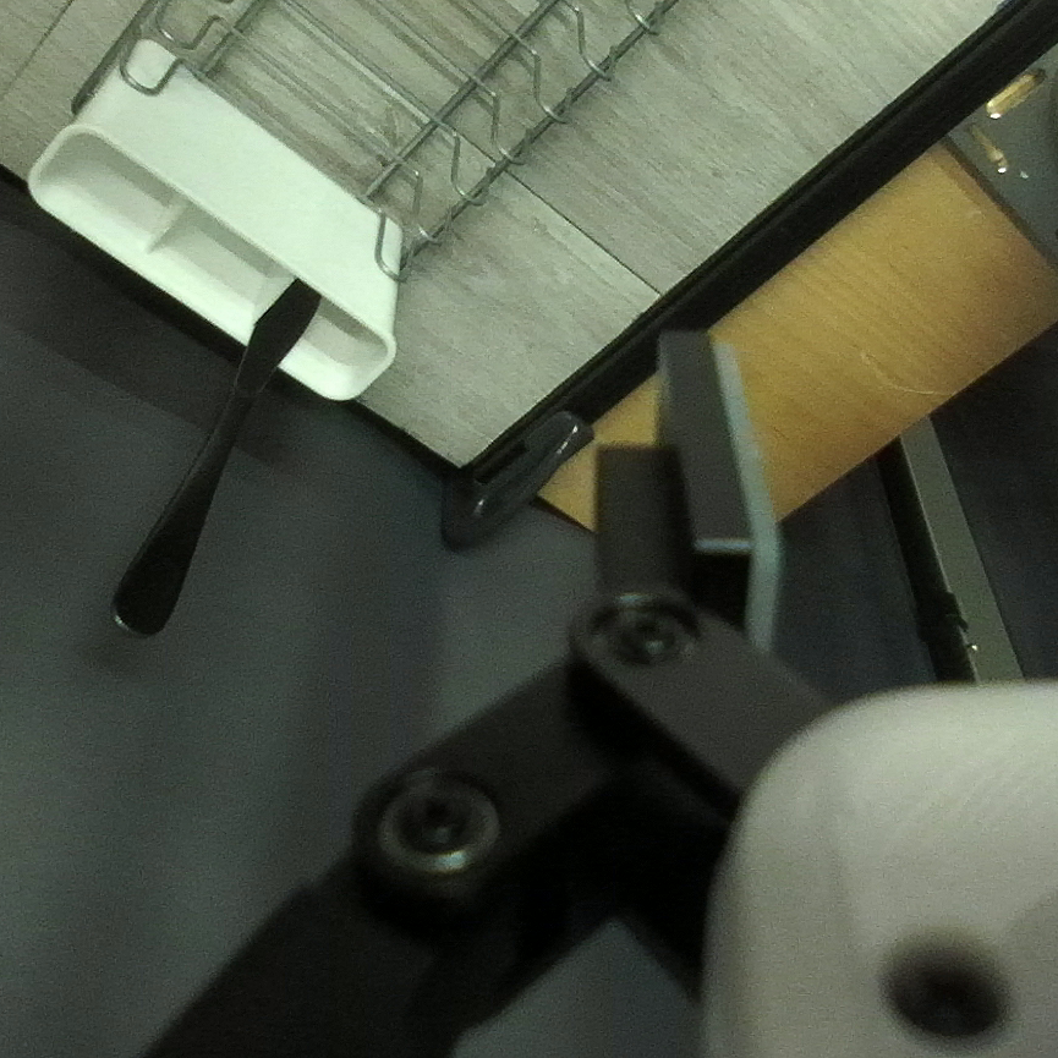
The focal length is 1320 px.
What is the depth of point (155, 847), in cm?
49.2
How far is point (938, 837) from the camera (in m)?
0.07
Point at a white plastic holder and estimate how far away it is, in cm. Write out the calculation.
Pixel: (166, 175)
Opposite edges: (78, 114), (393, 334)
Size in pixels = sqrt((393 - 78)^2 + (334 - 114)^2) = 384 px
Real size ≈ 14.8 cm
Depth = focal length * real size / size in pixels = 1320 * 14.8 / 384 = 50.9 cm
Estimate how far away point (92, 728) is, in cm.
50.9
